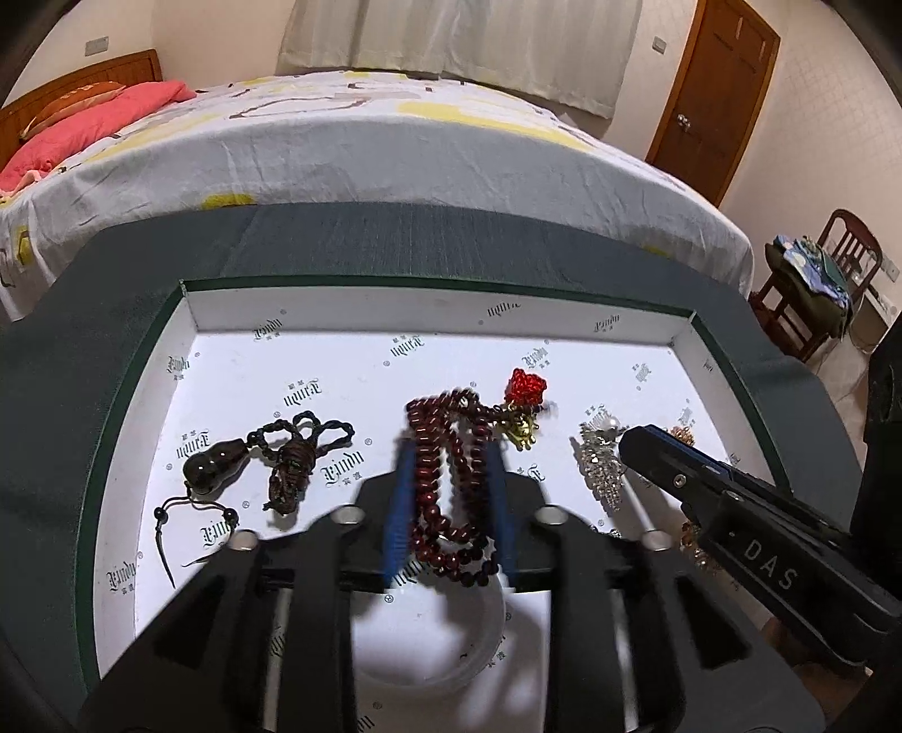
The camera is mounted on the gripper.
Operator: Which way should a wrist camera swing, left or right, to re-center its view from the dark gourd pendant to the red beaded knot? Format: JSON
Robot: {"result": "right"}
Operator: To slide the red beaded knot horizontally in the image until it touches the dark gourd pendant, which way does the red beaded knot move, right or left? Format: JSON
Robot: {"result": "left"}
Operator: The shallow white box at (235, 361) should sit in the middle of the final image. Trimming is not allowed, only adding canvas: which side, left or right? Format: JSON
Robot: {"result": "left"}
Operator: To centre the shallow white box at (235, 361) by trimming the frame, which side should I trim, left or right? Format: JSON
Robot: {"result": "right"}
